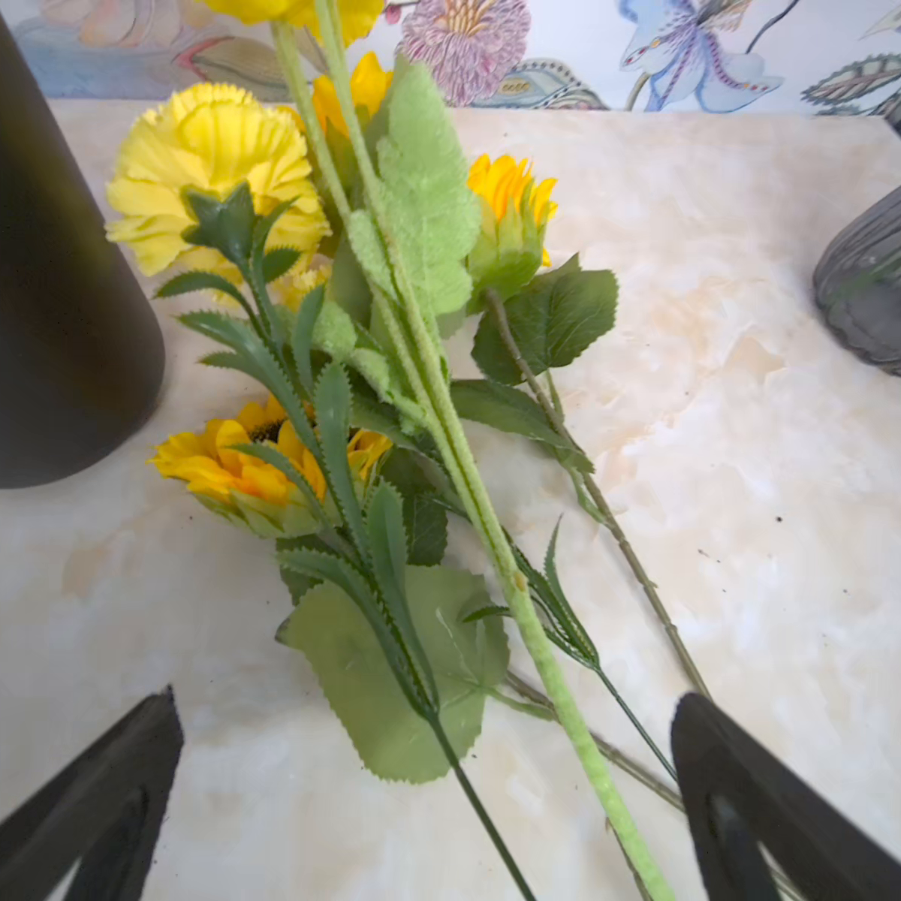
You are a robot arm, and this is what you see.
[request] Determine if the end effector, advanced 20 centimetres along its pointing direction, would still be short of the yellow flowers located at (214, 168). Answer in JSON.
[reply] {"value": false}
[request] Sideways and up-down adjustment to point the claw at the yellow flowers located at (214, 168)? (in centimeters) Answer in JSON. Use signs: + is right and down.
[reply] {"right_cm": -6.3, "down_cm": -8.7}
